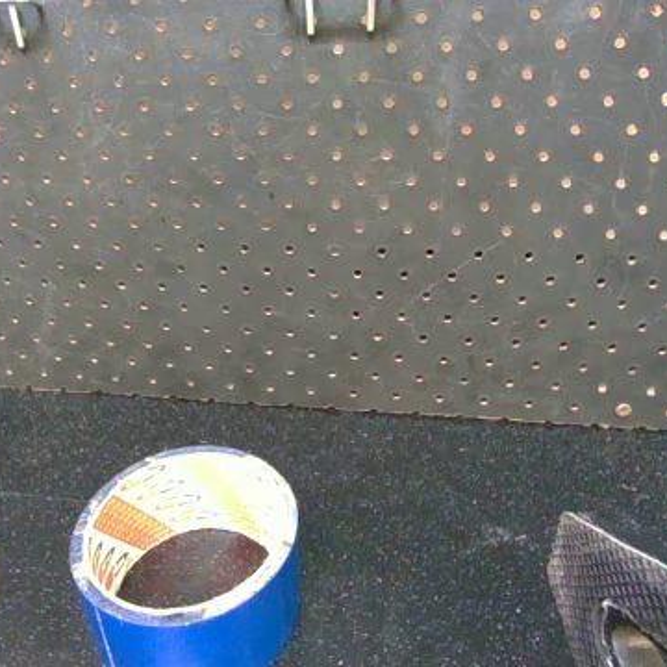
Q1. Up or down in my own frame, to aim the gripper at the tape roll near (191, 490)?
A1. down

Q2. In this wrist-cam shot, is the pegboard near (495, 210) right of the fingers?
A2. yes

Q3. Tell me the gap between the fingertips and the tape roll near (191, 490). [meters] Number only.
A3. 0.188

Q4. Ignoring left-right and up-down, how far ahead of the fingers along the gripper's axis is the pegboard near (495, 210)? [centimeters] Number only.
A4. 23.7

